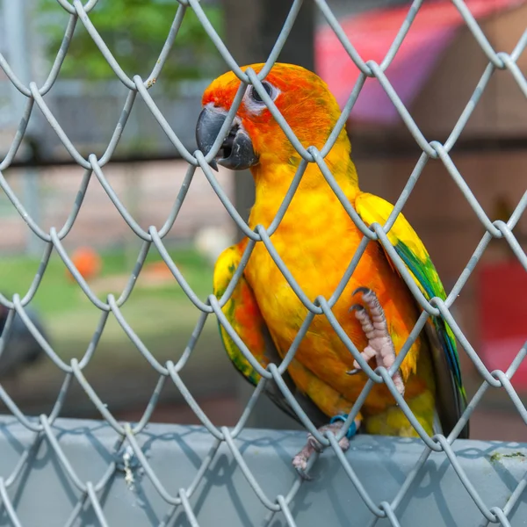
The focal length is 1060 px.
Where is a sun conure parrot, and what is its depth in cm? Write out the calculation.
Location: (322, 270)
Endpoints: (245, 67), (396, 432)
Span in the image = √((396 - 245)² + (432 - 67)²) = 395 px
Real span ≈ 14.5 cm
Distance = focal length × real span / span in the image = 1060 × 14.5 / 395 = 38.9 cm
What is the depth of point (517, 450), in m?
0.31
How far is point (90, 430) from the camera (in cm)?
34.8
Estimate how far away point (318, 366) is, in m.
0.40
